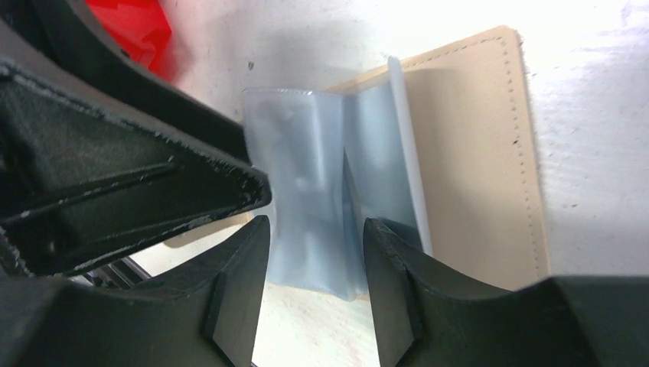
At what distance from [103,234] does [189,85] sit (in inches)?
5.73

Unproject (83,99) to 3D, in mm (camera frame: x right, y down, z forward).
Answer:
(-70, -25, 97)

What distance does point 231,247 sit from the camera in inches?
4.07

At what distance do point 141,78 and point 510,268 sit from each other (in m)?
0.17

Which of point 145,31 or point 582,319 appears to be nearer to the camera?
point 582,319

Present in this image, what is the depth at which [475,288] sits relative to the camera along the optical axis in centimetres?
6.9

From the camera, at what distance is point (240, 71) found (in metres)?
0.19

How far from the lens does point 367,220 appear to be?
5.45 inches

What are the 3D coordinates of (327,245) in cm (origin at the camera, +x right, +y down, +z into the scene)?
(0.3, 3.1, 16.5)

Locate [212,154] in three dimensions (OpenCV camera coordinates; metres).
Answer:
(-0.039, -0.010, 0.118)

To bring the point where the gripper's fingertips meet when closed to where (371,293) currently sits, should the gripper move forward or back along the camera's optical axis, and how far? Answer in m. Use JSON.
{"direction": "back", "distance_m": 0.026}

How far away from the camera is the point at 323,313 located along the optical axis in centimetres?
19.3

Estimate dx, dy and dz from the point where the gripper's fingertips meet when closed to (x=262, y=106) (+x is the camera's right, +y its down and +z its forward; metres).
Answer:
(-0.026, -0.056, 0.013)

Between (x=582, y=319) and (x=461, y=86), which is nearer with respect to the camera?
(x=582, y=319)

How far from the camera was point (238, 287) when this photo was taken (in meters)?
0.09

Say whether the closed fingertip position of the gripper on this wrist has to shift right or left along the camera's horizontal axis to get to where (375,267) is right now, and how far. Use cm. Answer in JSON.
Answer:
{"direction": "right", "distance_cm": 2.2}

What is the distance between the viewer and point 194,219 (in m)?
0.12

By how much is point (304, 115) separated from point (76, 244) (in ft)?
0.33

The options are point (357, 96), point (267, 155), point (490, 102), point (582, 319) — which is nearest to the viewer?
point (582, 319)

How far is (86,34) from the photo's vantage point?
14.0 centimetres

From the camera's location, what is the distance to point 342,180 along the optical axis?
153mm

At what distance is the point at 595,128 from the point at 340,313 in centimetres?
14.3

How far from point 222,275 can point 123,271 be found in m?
0.42

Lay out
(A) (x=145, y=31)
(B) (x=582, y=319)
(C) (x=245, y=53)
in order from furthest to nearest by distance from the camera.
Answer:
(A) (x=145, y=31)
(C) (x=245, y=53)
(B) (x=582, y=319)

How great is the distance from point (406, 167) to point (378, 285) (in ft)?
0.15

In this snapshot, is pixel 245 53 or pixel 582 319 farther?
pixel 245 53

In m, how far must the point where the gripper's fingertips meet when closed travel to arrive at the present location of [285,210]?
0.03
